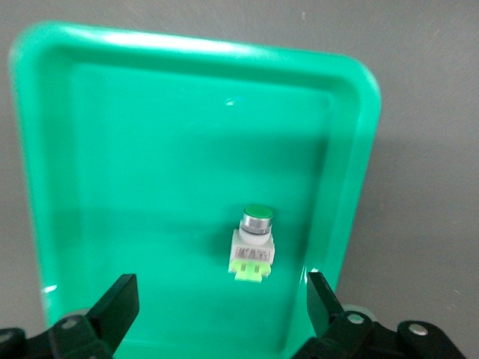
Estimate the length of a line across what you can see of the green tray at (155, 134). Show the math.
True size ~ 26.2 cm
Edge pixels: (27, 183), (352, 220)
Size in pixels = sqrt((352 - 27)**2 + (220 - 183)**2) = 327 px
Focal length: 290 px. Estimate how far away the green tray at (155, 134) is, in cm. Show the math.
Depth = focal length * true size / size in pixels = 290 * 26.2 / 327 = 23.2 cm
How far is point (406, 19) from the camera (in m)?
0.216
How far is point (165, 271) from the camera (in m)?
0.289
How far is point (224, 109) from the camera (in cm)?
23.8
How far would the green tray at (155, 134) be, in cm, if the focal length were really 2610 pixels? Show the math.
Depth = focal length * true size / size in pixels = 2610 * 26.2 / 327 = 209.1 cm
